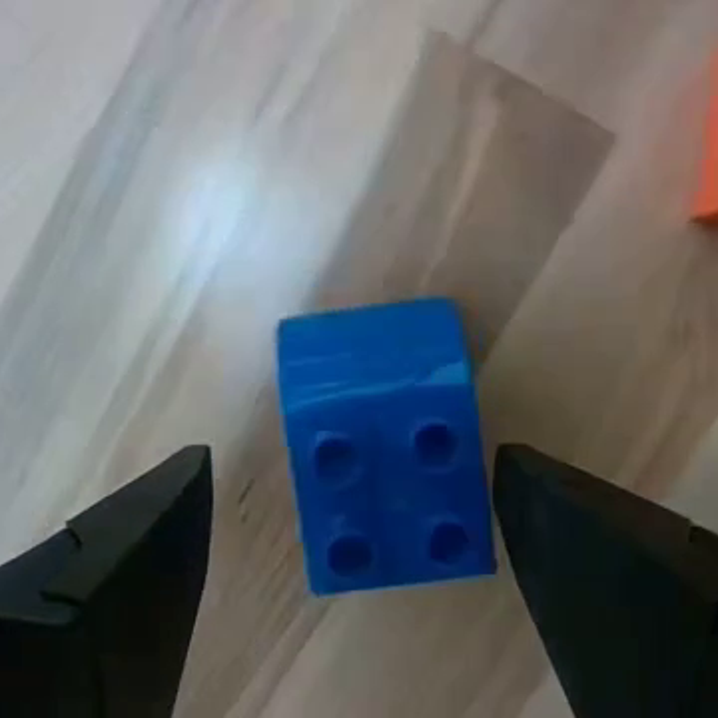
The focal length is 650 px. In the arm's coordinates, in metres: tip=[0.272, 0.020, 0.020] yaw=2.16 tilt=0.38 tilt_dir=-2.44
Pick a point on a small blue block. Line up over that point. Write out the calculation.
Small blue block: pixel (373, 359)
Spot straight below the gripper: (353, 477)
Gap right in the image ≈ 0.003 m
Gap up in the image ≈ 0.019 m
Image right, in the arm's axes = (cos(yaw), sin(yaw)) = (cos(2.16), sin(2.16)) = (-0.556, 0.831)
Image up, in the arm's axes = (-sin(yaw), cos(yaw)) = (-0.831, -0.556)
Move = gap right * image right + gap up * image up = 0.003 * (-0.556, 0.831) + 0.019 * (-0.831, -0.556) = (-0.017, -0.008) m
Target = tip + move = (0.272, 0.020) + (-0.017, -0.008) = (0.255, 0.012) m
Length of the move = sqrt((-0.017)^2 + (-0.008)^2) = 0.019 m
Lined up before moving (within 0.02 m)? 0.019 < 0.02, so yes
